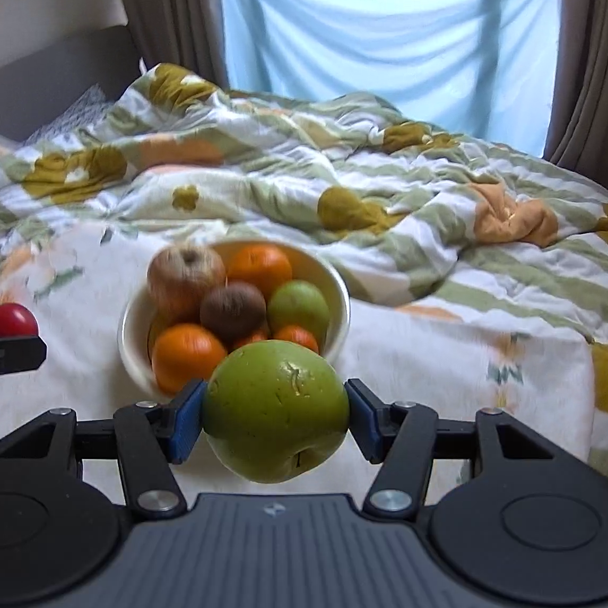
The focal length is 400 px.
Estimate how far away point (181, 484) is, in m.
0.250
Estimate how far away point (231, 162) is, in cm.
94.4
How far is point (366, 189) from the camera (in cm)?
84.3
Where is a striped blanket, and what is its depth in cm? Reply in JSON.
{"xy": [431, 220], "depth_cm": 65.7}
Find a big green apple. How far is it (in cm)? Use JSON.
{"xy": [274, 402], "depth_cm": 11.0}
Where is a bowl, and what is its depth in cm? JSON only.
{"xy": [139, 316], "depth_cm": 34.3}
